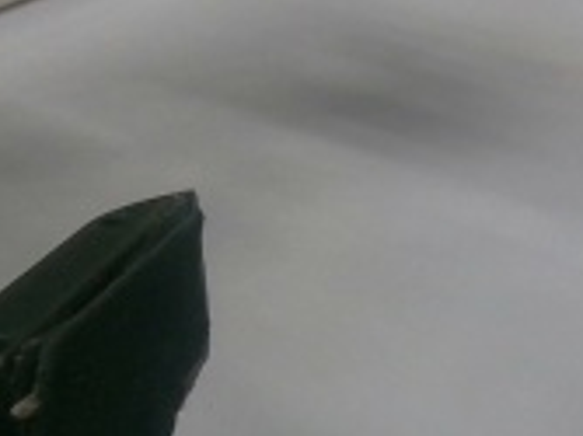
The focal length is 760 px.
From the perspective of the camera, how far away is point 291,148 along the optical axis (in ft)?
1.004

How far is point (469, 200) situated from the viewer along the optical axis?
25.9 centimetres

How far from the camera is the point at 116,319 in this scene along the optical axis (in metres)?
0.075

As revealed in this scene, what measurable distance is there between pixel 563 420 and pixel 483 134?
0.448 feet

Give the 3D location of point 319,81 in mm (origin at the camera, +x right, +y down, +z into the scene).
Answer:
(14, -62, 346)

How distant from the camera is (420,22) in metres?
0.380

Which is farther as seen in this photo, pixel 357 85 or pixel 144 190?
pixel 357 85

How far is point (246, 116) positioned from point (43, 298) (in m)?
0.263

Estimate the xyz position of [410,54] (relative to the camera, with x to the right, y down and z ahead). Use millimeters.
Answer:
(56, -78, 353)

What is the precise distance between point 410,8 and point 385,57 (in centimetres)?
5.6

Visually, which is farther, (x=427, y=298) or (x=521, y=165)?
(x=521, y=165)

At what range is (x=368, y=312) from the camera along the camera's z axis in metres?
0.227

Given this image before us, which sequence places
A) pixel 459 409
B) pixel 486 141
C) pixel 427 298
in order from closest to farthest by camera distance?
pixel 459 409, pixel 427 298, pixel 486 141

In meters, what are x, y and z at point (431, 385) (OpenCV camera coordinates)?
(0.037, 0.045, 0.201)

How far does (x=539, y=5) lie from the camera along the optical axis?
1.229ft

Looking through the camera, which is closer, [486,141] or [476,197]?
[476,197]

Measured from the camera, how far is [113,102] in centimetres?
36.0

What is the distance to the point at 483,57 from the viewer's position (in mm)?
340

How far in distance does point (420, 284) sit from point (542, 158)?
7.9 centimetres

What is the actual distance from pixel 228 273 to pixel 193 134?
93 millimetres

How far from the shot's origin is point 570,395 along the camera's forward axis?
188 millimetres

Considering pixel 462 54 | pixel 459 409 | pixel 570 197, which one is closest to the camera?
pixel 459 409

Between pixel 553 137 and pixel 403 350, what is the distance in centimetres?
11.8
